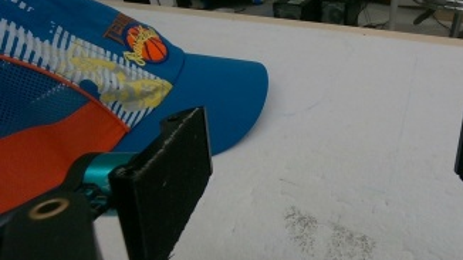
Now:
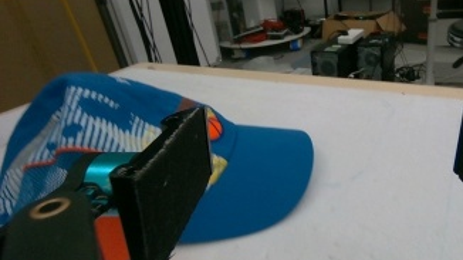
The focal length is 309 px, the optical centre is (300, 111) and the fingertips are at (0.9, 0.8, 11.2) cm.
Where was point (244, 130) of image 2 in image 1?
[194, 57]
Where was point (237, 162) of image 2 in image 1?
[184, 87]
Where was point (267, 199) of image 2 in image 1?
[217, 125]
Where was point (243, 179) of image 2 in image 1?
[190, 104]
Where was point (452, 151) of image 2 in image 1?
[408, 86]
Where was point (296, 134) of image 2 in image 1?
[251, 65]
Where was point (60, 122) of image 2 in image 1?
out of view
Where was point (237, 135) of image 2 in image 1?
[185, 61]
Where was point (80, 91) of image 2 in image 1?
out of view
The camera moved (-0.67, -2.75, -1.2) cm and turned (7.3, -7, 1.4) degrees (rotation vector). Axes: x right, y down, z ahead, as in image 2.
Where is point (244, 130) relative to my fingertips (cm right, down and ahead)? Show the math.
In image 1: (194, 57)
Lens distortion: small
Without the rotation = (194, 57) rotated by (-7.3, 7, -1.4) degrees = (235, 100)
Disparity in y = 100 - 130 = -30 px
Pixels from centre = 100 - 111 = -11 px
Depth = (focal length × move down - pixels from centre × move ahead) / disparity = (309 × (-2.75) - (-11) × (-1.2)) / (-30) = (-849.75 - 13.2) / (-30) = -862.95 / (-30) = 28.8 cm
Right of the camera = (x - centre x) × depth / focal length = (244 - 300) × 28.8 / 309 = -5.2 cm
Down from the camera = (y - centre y) × depth / focal length = (130 - 111) × 28.8 / 309 = 1.8 cm
From the fingertips = (right, down, depth) - fingertips = (-5.2, 1.8, 28.8) - (0.9, 0.8, 11.2) = (-6.1, 1.0, 17.6) cm
Between the fingers? no
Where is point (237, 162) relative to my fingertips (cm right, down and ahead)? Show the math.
In image 1: (184, 87)
Lens distortion: small
Without the rotation = (184, 87) rotated by (-7.3, 7, -1.4) degrees = (225, 129)
Disparity in y = 129 - 162 = -33 px
Pixels from centre = 129 - 111 = 18 px
Depth = (focal length × move down - pixels from centre × move ahead) / disparity = (309 × (-2.75) - 18 × (-1.2)) / (-33) = (-849.75 - (-21.6)) / (-33) = -828.15 / (-33) = 25.1 cm
Right of the camera = (x - centre x) × depth / focal length = (237 - 300) × 25.1 / 309 = -5.1 cm
Down from the camera = (y - centre y) × depth / focal length = (162 - 111) × 25.1 / 309 = 4.1 cm
From the fingertips = (right, down, depth) - fingertips = (-5.1, 4.1, 25.1) - (0.9, 0.8, 11.2) = (-6.0, 3.3, 13.9) cm
Between the fingers? no
